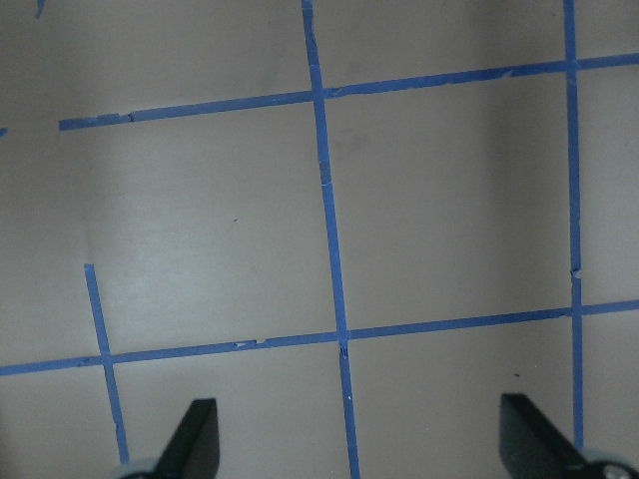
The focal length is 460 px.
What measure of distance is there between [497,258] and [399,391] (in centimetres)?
16.9

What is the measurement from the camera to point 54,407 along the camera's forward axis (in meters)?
0.490

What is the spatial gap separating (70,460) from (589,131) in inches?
24.83

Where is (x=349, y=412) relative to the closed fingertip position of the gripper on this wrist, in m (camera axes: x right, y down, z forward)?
(0.018, 0.124, 0.328)

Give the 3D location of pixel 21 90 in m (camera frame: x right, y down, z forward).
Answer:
(-0.285, -0.142, 0.438)

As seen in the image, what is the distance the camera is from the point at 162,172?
1.474 feet

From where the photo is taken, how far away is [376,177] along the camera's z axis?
44.8cm

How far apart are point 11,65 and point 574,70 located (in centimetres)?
52.7

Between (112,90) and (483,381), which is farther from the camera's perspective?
(483,381)

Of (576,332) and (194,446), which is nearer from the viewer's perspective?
(194,446)

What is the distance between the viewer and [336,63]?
43.1 cm

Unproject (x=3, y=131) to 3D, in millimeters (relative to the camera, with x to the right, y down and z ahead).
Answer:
(-306, -104, 444)

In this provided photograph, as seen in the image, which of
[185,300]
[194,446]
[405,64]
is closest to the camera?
[194,446]

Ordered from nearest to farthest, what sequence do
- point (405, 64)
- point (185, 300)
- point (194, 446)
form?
point (194, 446) → point (405, 64) → point (185, 300)

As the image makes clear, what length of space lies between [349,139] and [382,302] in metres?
0.165

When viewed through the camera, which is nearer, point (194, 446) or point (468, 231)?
point (194, 446)

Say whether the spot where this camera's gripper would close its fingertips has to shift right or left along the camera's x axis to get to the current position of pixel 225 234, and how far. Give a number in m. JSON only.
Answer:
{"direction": "left", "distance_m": 0.107}

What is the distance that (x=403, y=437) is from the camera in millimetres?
492

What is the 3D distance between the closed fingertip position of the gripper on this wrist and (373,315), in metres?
0.314

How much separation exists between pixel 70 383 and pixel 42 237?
0.514ft

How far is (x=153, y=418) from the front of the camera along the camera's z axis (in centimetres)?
49.1

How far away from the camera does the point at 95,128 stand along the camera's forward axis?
443mm

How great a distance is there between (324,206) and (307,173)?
0.119 feet

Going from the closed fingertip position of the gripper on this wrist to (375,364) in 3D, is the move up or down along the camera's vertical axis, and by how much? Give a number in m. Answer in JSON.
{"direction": "down", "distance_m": 0.071}

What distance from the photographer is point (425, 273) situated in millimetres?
463

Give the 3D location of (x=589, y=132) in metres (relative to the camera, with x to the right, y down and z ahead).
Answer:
(0.254, -0.102, 0.439)

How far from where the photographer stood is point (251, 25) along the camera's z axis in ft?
1.400
